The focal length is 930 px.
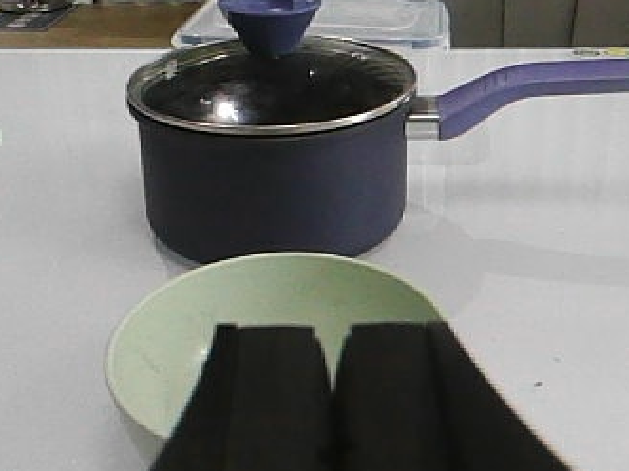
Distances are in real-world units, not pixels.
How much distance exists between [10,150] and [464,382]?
650 mm

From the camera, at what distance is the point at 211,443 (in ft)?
0.306

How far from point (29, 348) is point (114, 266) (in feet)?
0.278

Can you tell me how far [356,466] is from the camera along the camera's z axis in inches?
3.66

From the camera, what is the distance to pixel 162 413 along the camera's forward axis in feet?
1.310

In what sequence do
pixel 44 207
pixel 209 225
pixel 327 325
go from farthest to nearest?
pixel 44 207 > pixel 209 225 > pixel 327 325

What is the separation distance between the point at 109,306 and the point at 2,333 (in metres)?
0.055

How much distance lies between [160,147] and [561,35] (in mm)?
1223

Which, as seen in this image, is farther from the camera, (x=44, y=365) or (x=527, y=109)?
(x=527, y=109)

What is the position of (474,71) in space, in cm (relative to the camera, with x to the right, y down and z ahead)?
(14.8, -15.1, 85.4)

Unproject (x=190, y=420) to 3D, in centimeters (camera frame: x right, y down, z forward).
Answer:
(-1.2, 1.9, 9.7)

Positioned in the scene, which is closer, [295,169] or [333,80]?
[295,169]

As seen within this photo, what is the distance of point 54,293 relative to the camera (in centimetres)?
52.0

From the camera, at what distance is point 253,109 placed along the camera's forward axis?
0.509m

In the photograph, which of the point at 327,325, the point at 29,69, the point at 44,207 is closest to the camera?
the point at 327,325

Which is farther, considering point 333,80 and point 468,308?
point 333,80

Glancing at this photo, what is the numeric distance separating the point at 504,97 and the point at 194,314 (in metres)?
0.236

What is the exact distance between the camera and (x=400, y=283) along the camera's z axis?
0.407 m

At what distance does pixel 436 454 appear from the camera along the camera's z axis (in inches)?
3.71

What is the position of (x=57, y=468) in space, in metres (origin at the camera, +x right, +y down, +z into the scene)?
(-0.106, 0.095, 0.401)

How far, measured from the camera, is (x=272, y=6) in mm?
534

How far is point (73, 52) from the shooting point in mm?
920

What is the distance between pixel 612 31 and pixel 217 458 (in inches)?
61.15
